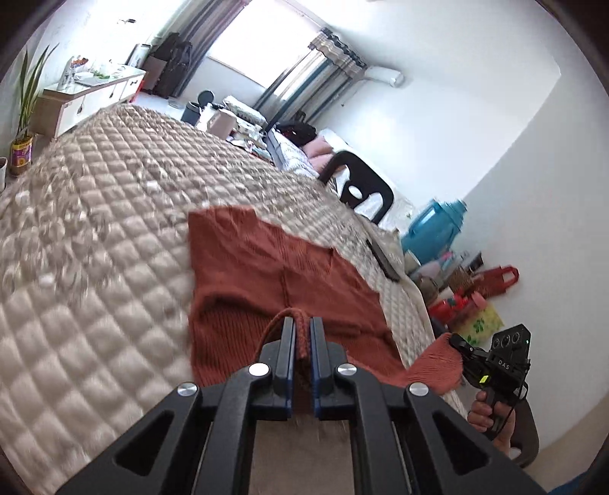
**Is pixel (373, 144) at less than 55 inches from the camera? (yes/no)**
no

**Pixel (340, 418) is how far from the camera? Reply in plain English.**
I'd estimate 2.6 inches.

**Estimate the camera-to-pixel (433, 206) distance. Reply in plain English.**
Roughly 29.1 inches from the viewpoint.

